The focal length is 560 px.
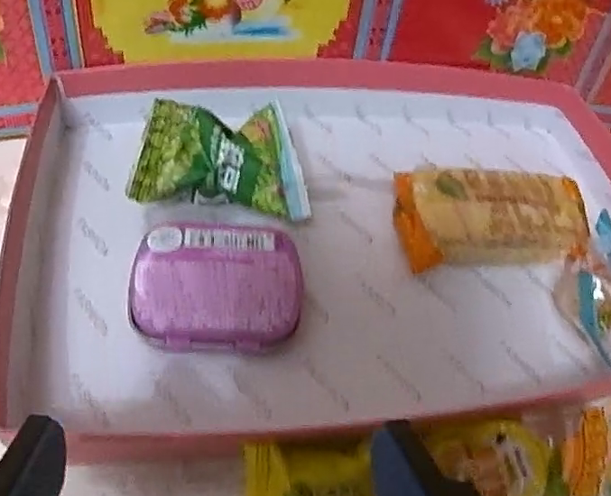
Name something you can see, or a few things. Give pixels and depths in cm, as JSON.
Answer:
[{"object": "orange biscuit pack", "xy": [495, 217], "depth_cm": 21.9}, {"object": "pink tray", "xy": [22, 244], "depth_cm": 17.8}, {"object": "yellow candy", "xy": [310, 488], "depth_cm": 14.1}, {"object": "purple tin", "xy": [213, 285], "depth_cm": 18.3}, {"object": "green packet", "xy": [211, 163], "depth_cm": 20.7}, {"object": "yellow cup", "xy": [509, 465], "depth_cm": 15.4}]

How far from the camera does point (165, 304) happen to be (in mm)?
176

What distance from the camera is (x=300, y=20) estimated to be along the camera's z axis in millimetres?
240

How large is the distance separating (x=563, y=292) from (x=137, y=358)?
174 millimetres

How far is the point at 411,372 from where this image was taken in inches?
7.65

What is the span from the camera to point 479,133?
0.292m

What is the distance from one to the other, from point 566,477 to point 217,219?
16.3cm

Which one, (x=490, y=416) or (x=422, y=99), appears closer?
(x=490, y=416)

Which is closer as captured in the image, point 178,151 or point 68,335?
point 68,335

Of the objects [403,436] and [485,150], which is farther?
[485,150]

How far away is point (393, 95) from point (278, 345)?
154 mm

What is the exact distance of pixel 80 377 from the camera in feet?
0.562

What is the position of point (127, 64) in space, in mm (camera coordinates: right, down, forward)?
(-79, -86, 234)

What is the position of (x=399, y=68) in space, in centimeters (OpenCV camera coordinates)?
(5.0, -9.0, 26.8)

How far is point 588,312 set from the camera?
194 millimetres

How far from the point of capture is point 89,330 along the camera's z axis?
183 mm

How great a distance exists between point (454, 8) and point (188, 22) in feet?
0.422

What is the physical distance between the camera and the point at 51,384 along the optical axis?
167 mm
